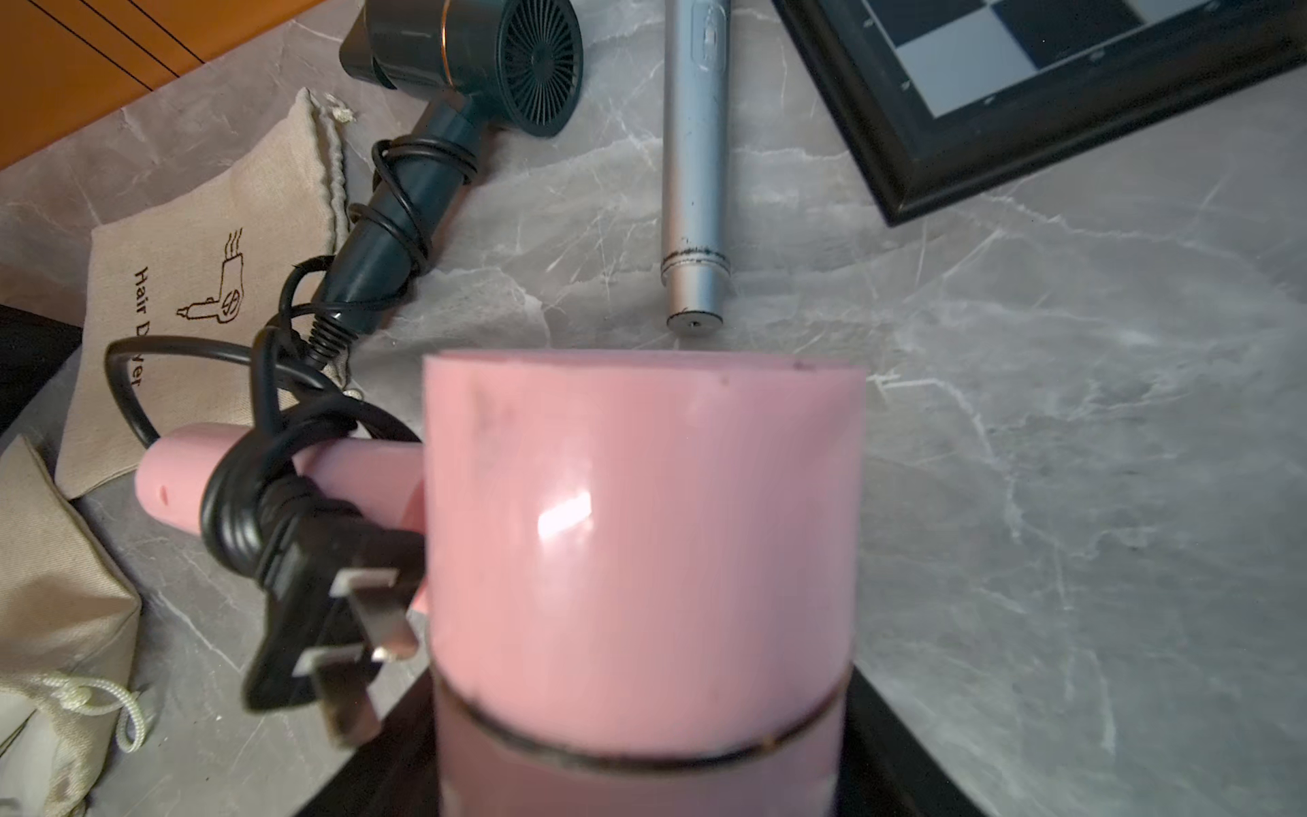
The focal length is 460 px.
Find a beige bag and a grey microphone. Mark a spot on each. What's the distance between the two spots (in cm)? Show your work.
Beige bag: pixel (192, 265), depth ≈ 33.5 cm
Grey microphone: pixel (696, 265), depth ≈ 19.5 cm
Offset in the image plane ≈ 35.3 cm
Depth offset = 33.5 − 19.5 = 14.0 cm
Total distance = √(offset in the image plane² + depth offset²) = √(35.3² + 14.0²) = 38.0 cm
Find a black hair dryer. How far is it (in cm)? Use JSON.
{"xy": [497, 52], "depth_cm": 22.0}
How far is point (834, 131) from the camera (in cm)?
22.4
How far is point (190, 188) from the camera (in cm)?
37.4
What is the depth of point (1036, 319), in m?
0.179
